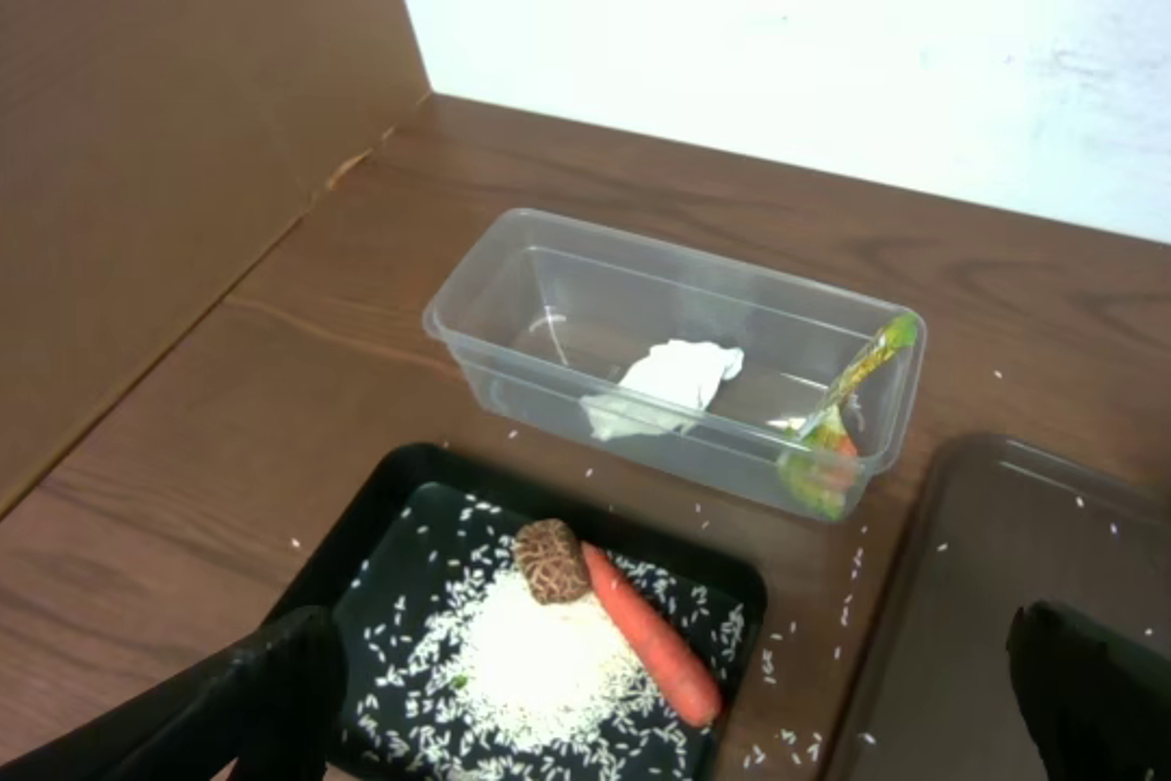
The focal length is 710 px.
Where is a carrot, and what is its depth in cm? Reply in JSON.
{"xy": [679, 673], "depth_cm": 39.7}
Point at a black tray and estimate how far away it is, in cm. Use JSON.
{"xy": [419, 487], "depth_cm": 49.4}
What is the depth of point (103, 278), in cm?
52.2
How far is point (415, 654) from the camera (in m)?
0.425
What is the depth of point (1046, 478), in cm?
49.8
